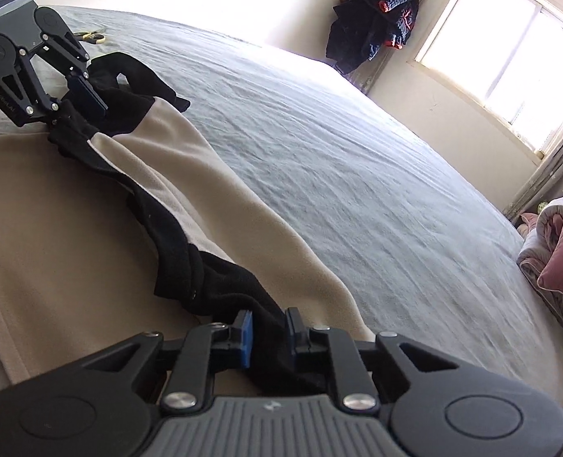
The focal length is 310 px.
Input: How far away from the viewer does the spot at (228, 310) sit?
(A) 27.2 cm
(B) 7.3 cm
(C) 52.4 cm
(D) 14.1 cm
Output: (D)
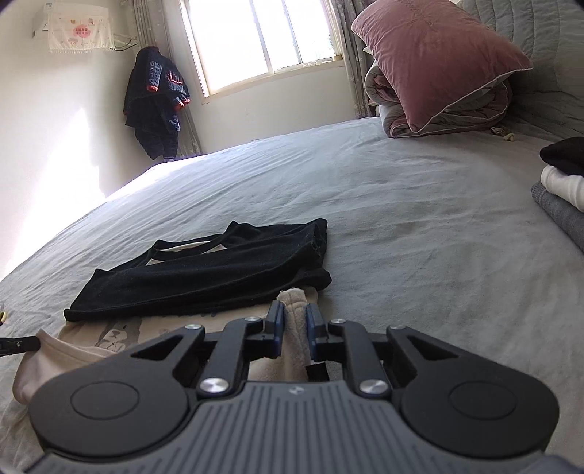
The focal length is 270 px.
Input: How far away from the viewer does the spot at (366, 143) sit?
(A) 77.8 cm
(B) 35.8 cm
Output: (A)
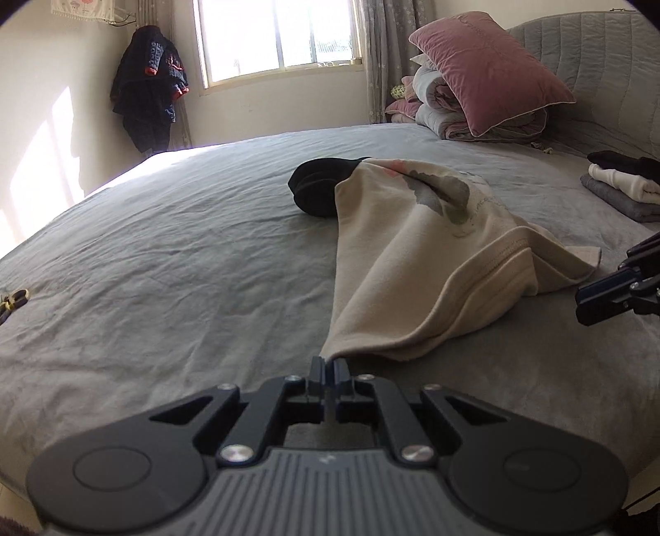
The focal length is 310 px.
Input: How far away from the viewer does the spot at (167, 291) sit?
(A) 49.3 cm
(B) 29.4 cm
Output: (B)
